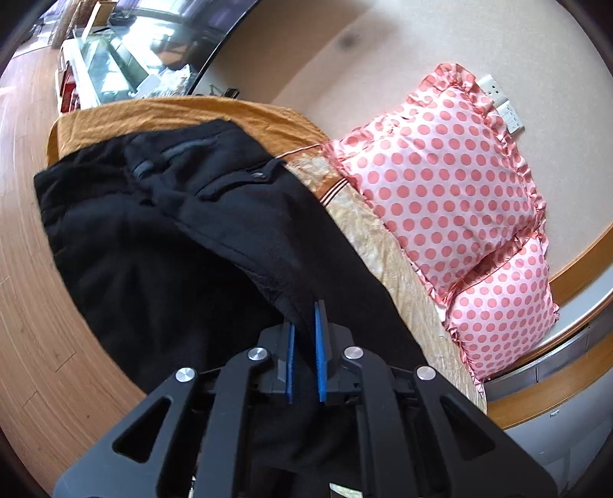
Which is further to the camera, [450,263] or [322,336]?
[450,263]

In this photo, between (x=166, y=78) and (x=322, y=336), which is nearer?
(x=322, y=336)

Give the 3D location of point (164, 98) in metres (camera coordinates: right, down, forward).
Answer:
(-0.188, -0.201, 0.221)

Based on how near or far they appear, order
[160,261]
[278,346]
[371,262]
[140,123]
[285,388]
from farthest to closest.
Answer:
[371,262]
[140,123]
[160,261]
[278,346]
[285,388]

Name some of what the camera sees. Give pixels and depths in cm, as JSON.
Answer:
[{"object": "orange-brown cloth", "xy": [184, 109], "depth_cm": 24.2}]

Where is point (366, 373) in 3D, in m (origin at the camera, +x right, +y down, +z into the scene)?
(0.020, 0.040, 0.068)

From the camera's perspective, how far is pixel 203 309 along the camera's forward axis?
127mm

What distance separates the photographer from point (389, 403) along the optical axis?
5.4cm

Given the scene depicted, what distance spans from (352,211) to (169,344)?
0.383 m

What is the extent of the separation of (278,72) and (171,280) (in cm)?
73.3

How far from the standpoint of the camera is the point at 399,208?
0.495 metres

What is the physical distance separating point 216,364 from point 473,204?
23.16 inches

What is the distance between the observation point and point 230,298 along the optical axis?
0.141 m

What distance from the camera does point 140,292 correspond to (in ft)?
0.344

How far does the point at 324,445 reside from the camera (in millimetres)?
123

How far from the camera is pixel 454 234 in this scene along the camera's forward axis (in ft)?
1.577

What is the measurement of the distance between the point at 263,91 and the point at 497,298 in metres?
0.942

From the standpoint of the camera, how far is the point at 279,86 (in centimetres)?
59.9
